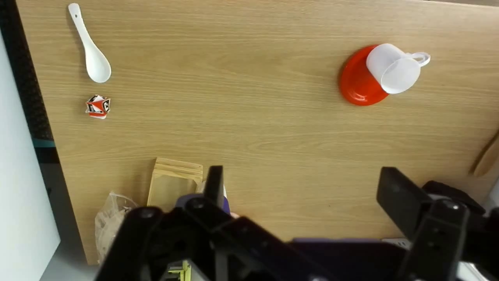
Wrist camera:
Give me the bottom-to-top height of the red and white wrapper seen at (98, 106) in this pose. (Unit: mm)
I'd say 36 mm.
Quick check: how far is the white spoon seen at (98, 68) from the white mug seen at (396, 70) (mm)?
About 579 mm apart.
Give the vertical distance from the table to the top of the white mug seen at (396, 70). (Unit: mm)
It reaches 95 mm.
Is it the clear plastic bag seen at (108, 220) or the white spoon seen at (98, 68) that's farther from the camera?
Looks like the clear plastic bag.
